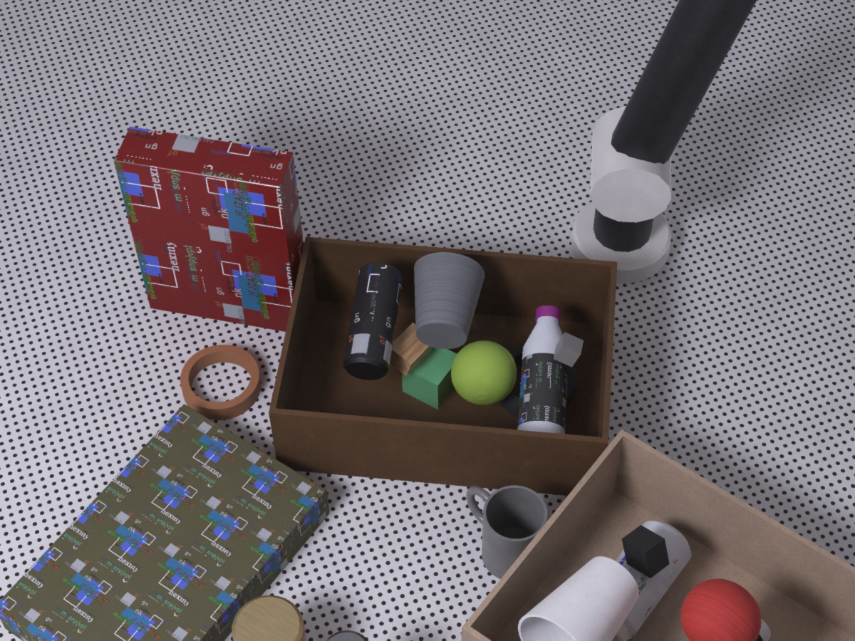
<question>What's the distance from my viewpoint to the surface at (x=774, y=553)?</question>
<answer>1.68 m</answer>
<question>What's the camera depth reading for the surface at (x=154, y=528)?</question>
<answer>1.73 m</answer>
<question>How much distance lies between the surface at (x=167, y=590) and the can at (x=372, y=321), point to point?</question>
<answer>0.38 m</answer>
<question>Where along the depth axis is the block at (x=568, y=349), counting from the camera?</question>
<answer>1.80 m</answer>
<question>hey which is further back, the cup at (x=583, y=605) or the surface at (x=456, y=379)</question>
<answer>the surface at (x=456, y=379)</answer>
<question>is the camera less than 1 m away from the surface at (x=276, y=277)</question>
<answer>no</answer>
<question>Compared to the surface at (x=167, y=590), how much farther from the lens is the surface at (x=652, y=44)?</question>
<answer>0.59 m</answer>
